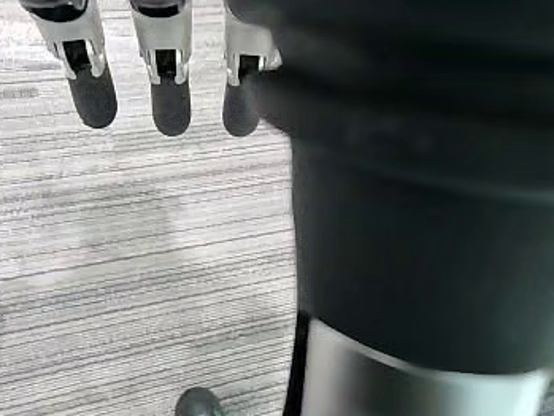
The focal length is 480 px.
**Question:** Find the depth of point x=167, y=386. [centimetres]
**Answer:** 54.5cm

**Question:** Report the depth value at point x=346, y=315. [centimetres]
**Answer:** 6.5cm

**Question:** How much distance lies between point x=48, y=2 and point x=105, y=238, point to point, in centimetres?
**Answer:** 48.5cm

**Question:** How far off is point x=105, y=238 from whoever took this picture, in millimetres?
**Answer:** 562mm

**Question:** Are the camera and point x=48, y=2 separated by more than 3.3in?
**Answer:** Yes

